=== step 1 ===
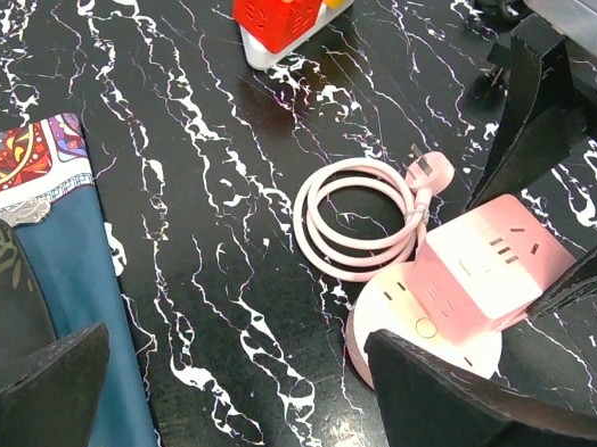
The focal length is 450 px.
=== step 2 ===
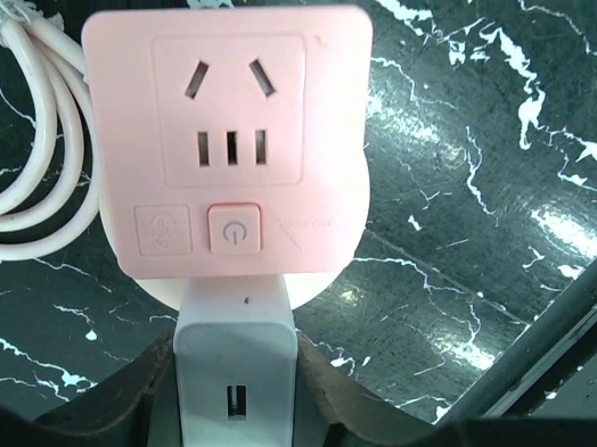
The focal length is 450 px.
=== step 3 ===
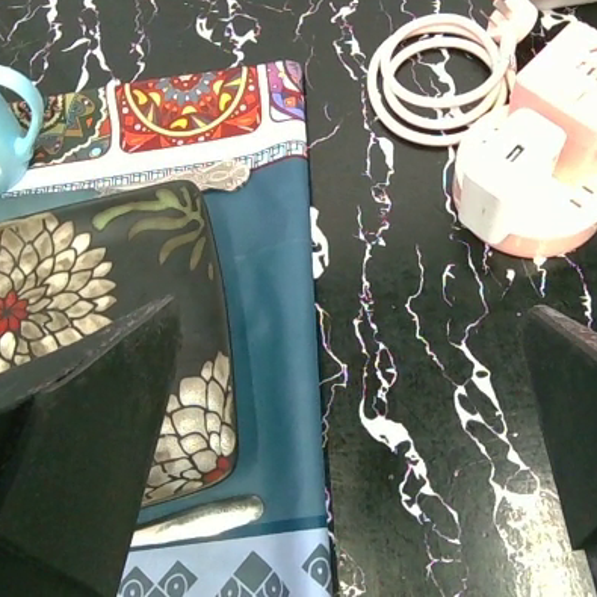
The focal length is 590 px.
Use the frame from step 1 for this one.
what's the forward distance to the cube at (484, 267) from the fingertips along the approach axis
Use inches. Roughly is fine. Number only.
3
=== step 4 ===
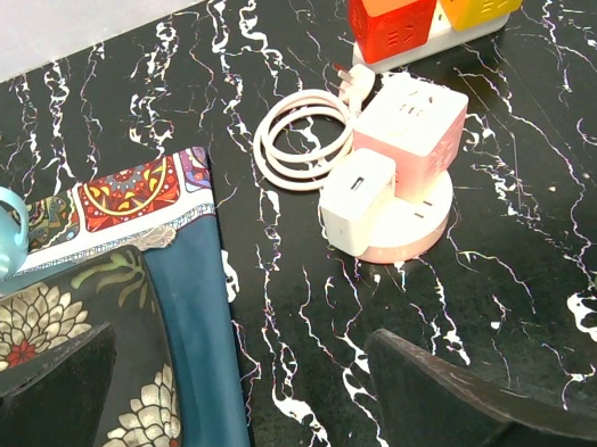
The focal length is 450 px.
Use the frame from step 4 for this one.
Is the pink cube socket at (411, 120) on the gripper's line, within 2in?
No.
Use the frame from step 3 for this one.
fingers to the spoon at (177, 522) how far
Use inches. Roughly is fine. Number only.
9
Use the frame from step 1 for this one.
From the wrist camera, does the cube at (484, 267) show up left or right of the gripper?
right
